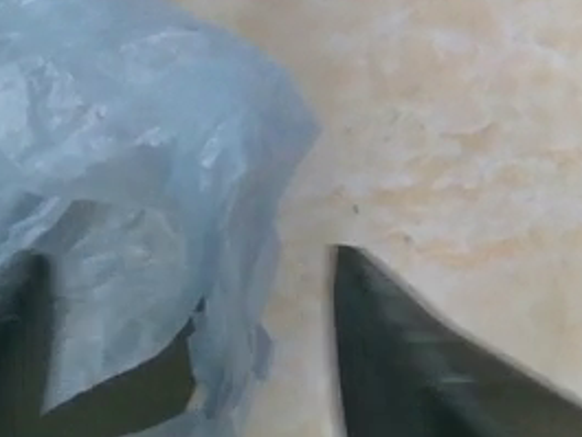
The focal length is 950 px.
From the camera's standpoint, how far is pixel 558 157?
46.1 cm

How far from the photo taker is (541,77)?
0.48 meters

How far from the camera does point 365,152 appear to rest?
1.553 ft

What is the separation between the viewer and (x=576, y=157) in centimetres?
46.1

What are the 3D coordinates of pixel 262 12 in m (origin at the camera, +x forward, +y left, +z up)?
(0.507, 0.016, 0.112)

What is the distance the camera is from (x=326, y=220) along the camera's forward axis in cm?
46.4

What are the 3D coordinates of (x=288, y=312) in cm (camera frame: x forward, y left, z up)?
(45.2, 0.2, -4.3)

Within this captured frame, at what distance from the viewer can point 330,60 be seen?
0.49 metres

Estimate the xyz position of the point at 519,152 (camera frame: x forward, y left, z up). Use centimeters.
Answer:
(46.4, -10.8, 3.2)

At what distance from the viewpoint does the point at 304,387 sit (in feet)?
1.44

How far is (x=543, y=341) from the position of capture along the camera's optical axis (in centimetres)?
43.5

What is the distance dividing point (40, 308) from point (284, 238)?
0.34 m

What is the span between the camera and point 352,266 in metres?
0.13
